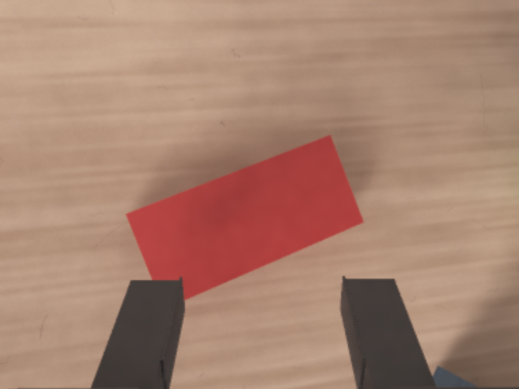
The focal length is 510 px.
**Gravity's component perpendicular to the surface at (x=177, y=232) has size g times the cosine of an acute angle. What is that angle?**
0°

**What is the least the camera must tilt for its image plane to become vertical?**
78°

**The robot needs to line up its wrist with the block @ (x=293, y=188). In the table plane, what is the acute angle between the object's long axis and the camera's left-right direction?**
22°

